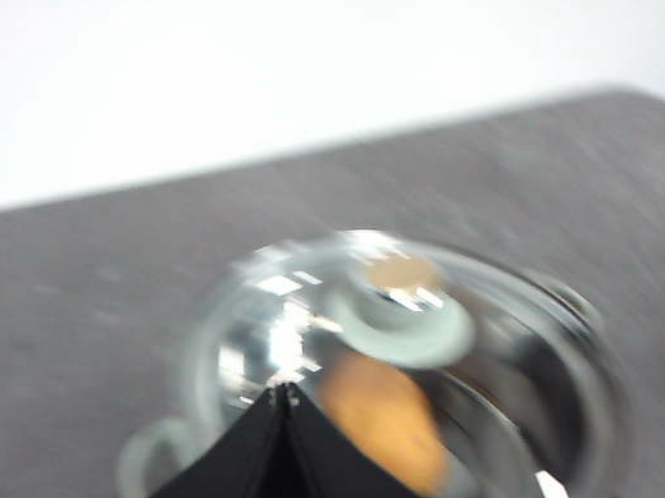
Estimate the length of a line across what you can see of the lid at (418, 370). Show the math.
Physical span ~ 23.2 cm
Edge pixels: (201, 316), (618, 421)
Span in pixels = sqrt((618 - 201)**2 + (421 - 316)**2) = 430 px
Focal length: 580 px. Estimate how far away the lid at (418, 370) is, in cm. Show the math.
Distance = focal length * physical span / span in pixels = 580 * 23.2 / 430 = 31.3 cm
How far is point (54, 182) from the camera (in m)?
0.752
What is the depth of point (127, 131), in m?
0.749
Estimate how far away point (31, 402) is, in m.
0.487
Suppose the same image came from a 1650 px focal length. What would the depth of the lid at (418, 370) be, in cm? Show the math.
Distance = focal length * physical span / span in pixels = 1650 * 23.2 / 430 = 89.0 cm
